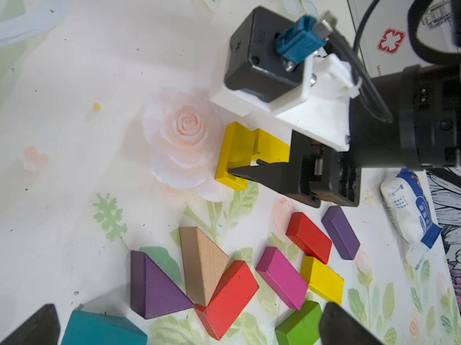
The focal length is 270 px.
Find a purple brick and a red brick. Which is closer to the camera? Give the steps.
Purple brick: at (340, 230), depth: about 34.0 cm
Red brick: at (302, 232), depth: about 30.3 cm
Comparison: 30.3 < 34.0
Answer: red brick
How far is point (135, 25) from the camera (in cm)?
25.2
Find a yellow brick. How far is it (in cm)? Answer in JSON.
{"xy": [324, 281], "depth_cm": 30.7}
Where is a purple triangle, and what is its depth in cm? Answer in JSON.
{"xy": [157, 298], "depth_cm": 18.7}
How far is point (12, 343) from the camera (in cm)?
7.5
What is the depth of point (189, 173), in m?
0.254
